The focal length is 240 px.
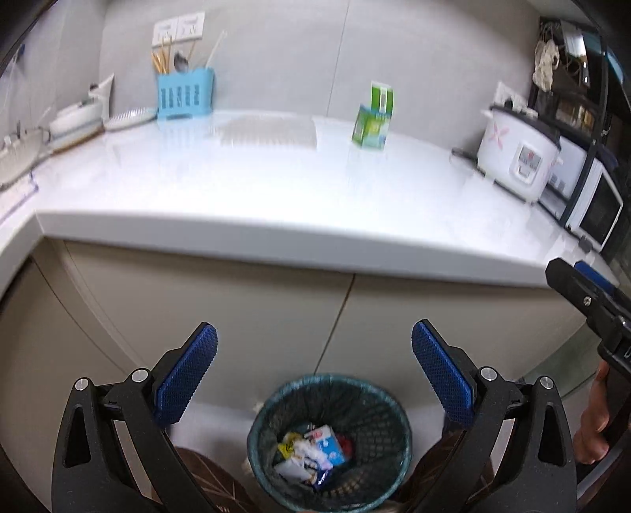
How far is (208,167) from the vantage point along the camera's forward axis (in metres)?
0.244

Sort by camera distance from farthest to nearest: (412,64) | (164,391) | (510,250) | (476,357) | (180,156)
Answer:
(412,64) > (476,357) > (180,156) > (510,250) > (164,391)

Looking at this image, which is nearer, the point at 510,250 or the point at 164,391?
the point at 164,391

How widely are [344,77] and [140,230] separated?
2.013 feet

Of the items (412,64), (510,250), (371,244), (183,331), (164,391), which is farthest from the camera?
(412,64)

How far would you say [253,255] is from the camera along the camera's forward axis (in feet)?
0.646

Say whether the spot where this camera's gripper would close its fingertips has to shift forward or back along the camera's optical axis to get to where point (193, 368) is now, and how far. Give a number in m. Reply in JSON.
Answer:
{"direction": "back", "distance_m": 0.049}

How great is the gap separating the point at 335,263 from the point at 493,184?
21.97 inches

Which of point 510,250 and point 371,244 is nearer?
point 371,244

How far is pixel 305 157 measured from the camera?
0.301m

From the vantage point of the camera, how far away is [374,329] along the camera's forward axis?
0.310m

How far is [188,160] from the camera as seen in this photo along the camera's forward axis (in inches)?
10.15

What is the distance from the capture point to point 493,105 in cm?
41.2

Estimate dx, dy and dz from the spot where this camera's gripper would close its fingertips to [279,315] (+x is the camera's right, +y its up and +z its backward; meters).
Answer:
(-0.040, -0.033, -0.155)

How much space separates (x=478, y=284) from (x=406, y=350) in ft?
0.538

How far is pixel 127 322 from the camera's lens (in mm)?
313

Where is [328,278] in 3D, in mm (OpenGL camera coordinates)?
(15, -18, -243)

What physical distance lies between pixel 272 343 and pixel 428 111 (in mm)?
717

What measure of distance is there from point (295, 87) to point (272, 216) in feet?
1.795

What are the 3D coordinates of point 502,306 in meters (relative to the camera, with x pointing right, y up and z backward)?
(0.297, -0.073, -0.290)

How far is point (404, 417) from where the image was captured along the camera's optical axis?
0.355 metres

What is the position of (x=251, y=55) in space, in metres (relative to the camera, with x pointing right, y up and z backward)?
(-0.163, 0.538, -0.454)

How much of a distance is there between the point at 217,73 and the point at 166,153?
1.360 ft

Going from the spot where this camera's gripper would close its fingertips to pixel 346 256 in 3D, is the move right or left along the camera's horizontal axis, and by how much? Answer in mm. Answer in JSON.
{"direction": "right", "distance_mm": 28}

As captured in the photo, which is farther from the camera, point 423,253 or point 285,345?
point 285,345

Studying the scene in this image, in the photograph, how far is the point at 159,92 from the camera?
0.429m

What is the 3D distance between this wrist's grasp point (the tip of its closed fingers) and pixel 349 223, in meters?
0.094
